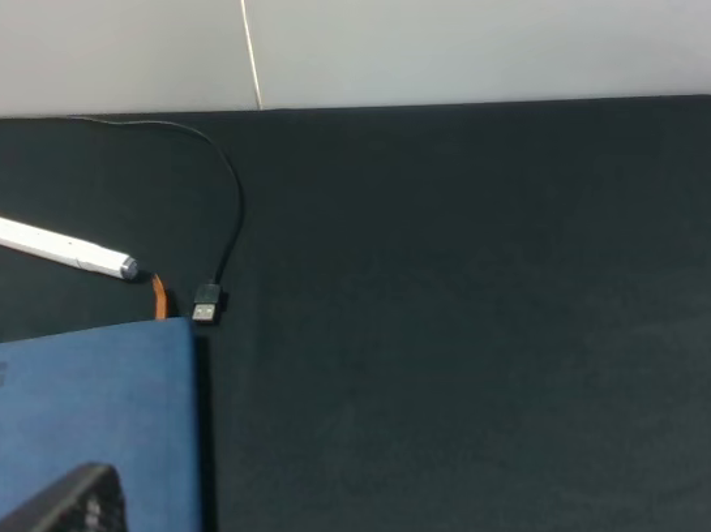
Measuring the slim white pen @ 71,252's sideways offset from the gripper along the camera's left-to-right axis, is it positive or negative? Negative.
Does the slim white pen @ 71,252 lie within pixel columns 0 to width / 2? Yes.
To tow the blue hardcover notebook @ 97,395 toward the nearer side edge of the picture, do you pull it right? No.
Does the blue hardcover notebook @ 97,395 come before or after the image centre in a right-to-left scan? After.
